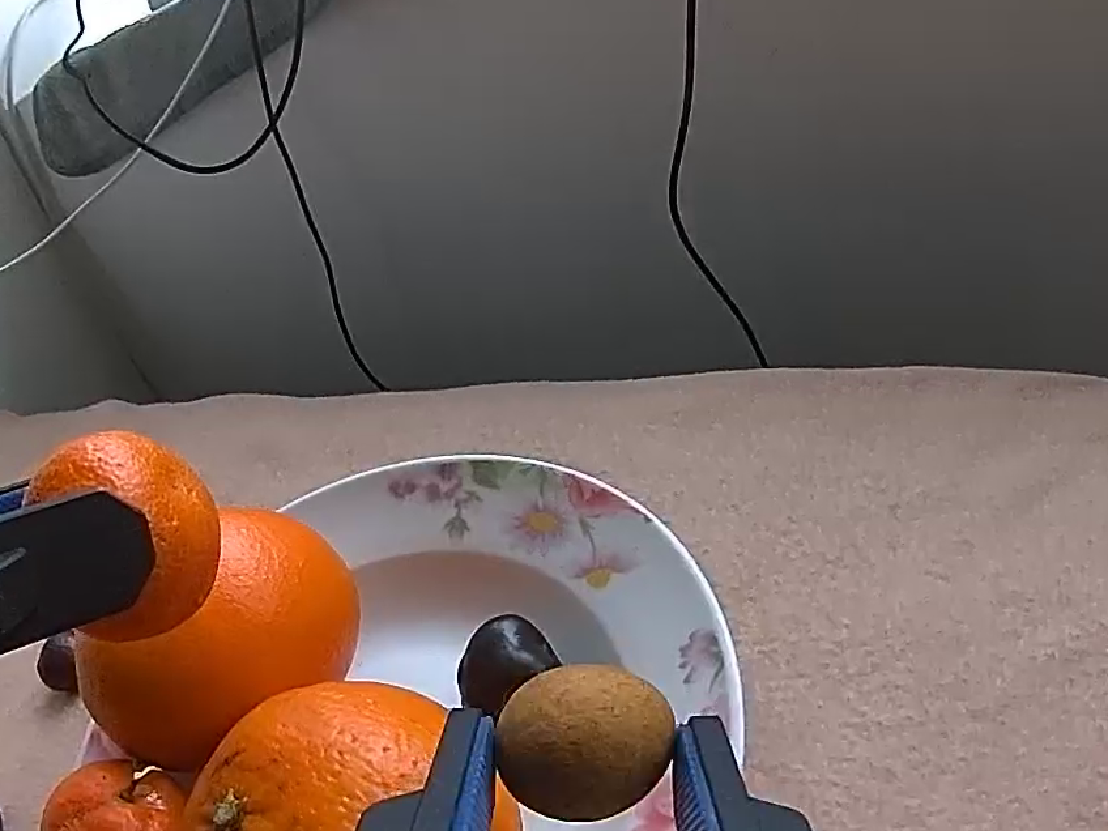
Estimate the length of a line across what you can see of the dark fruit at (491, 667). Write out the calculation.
True size: about 2.5 cm
Edge pixels: (459, 693), (539, 630)
Size in the image = sqrt((539 - 459)^2 + (693 - 630)^2) = 102 px
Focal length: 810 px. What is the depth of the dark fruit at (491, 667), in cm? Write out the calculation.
Distance = focal length * true size / size in the image = 810 * 2.5 / 102 = 19.9 cm
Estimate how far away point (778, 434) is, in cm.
25.0
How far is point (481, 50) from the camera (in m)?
0.337
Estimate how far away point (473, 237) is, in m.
0.417
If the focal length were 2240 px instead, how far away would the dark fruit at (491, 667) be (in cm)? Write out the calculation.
Distance = focal length * true size / size in the image = 2240 * 2.5 / 102 = 54.9 cm
